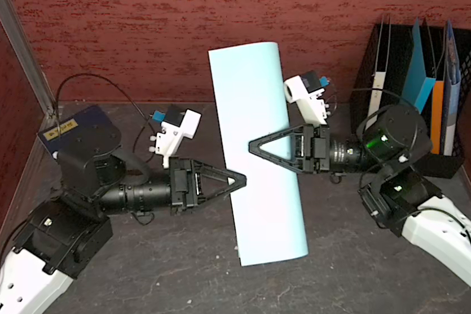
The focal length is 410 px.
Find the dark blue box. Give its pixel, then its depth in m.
(88, 134), 0.468 m
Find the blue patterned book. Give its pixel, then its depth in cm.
(451, 72), 92.4 cm
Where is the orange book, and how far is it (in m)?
(439, 86), 0.885 m
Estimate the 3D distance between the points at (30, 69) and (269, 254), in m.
0.90
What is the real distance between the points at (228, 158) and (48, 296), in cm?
26.9
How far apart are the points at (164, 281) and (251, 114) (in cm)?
50.3
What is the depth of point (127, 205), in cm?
51.4
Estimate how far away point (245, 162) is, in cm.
55.5
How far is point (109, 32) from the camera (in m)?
1.07
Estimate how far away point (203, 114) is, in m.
0.57
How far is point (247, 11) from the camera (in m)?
1.02
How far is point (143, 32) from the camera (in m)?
1.07
